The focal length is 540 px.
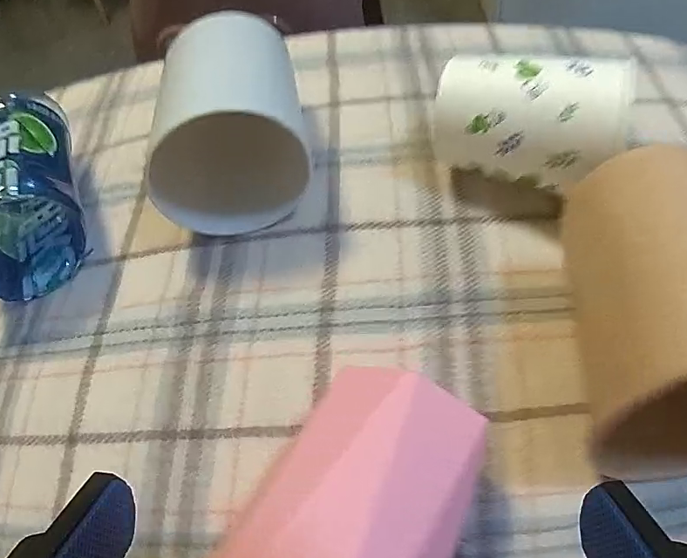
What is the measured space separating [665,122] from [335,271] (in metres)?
0.214

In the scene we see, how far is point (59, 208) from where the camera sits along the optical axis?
21.7 cm

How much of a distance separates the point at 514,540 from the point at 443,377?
0.214 feet

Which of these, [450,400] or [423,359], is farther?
[423,359]

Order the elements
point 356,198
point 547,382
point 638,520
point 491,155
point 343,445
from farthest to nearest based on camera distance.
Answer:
point 356,198 > point 491,155 > point 547,382 > point 343,445 > point 638,520

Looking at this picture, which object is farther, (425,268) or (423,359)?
(425,268)

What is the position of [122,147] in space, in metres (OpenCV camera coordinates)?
(-0.133, -0.081, 0.300)

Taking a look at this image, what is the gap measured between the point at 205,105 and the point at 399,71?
0.152 m

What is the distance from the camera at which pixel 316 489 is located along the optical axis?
12.3 cm

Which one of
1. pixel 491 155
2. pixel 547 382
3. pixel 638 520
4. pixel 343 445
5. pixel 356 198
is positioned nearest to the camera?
pixel 638 520

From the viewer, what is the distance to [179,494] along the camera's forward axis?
0.179m

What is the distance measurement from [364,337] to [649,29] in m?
1.295

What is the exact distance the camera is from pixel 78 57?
1.488 m

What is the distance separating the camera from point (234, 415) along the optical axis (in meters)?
0.195

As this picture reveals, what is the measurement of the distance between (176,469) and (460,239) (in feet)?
0.494

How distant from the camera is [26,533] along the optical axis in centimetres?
17.4

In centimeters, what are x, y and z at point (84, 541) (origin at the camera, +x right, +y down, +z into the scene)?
(-4.9, 4.7, 8.2)

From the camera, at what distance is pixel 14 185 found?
199 mm

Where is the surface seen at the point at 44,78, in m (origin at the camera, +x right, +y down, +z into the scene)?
(-0.952, -0.657, 1.447)

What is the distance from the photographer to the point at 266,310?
22.1cm

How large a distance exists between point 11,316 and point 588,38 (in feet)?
1.282

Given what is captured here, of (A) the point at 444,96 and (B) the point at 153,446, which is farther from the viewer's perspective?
(A) the point at 444,96

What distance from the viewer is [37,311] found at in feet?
0.779
